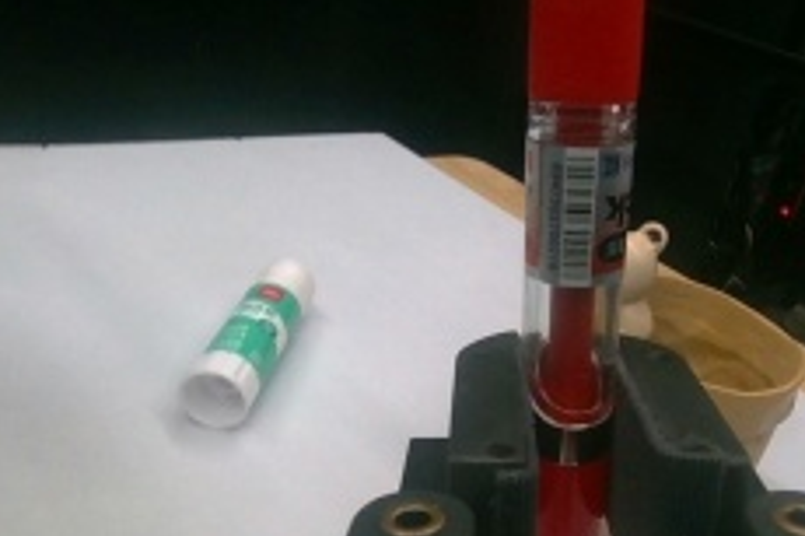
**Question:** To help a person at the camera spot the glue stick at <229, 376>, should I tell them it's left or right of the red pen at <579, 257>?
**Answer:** Left

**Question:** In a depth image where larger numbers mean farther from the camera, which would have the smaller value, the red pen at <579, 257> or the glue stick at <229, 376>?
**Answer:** The red pen

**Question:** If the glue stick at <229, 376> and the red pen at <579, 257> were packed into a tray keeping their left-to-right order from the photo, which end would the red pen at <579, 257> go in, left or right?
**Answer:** Right

